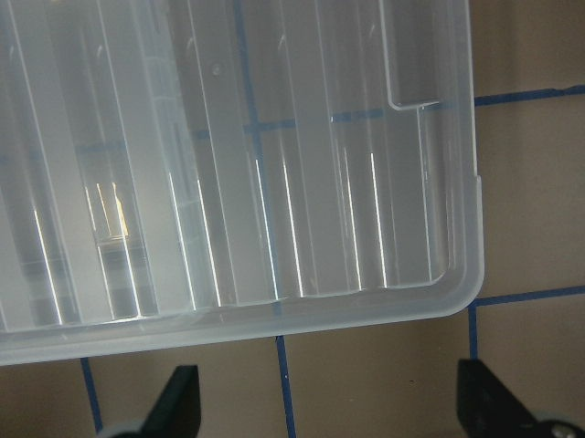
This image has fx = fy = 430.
distance between the spot at (25, 404) and the spot at (571, 109) (mm): 753
the spot at (504, 322) to the spot at (361, 335) dist (mm): 179
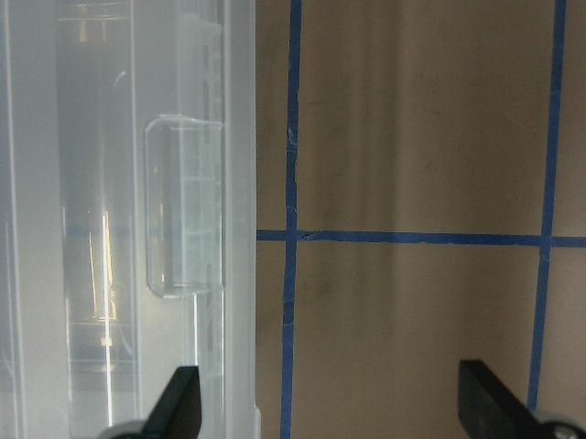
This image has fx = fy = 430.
distance between the spot at (370, 252) and the spot at (167, 421) (mm): 304
the spot at (429, 307) to the spot at (405, 269) dist (mm): 44
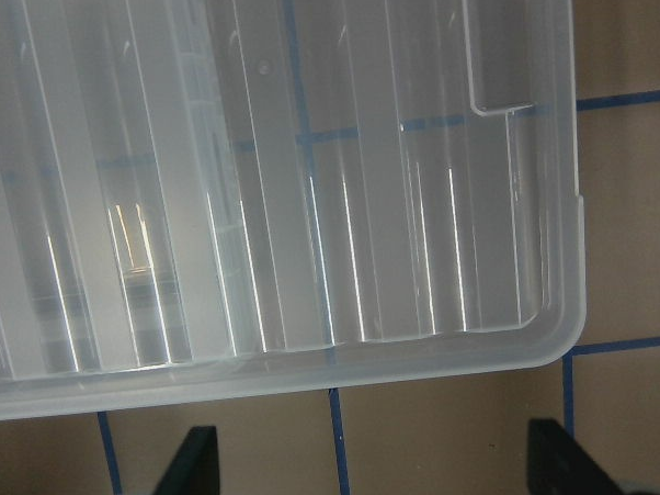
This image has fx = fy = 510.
distance between the spot at (353, 391) and the spot at (388, 463) (mm): 91
the spot at (637, 418) to the spot at (611, 346) dist (mm): 88
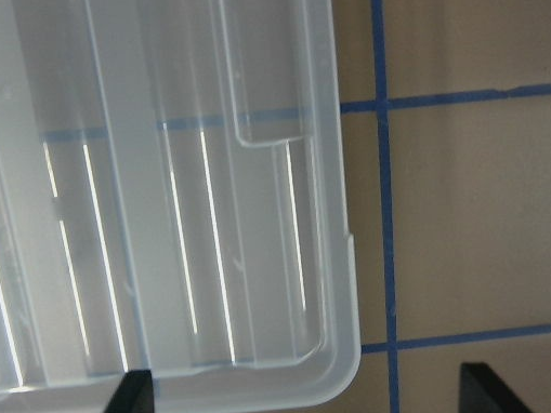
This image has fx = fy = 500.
distance between the spot at (356, 380) and the spot at (401, 258) (mm): 135
the spot at (463, 4) to the spot at (469, 371) dist (mm): 386
